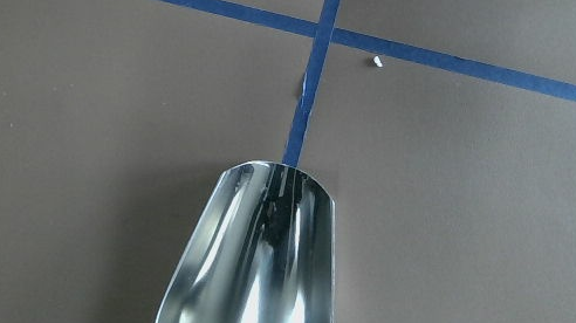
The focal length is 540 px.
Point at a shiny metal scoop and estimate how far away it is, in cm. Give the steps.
Position in the image: (251, 282)
Opposite edges: (177, 267), (333, 267)
Apparent span = 333 - 177 = 156 px
Actual span ~ 9.2 cm
Distance from the camera = focal length * actual span / apparent span = 540 * 9.2 / 156 = 31.8 cm
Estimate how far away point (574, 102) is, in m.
0.34
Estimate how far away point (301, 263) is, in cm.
32.2
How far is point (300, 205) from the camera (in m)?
0.33
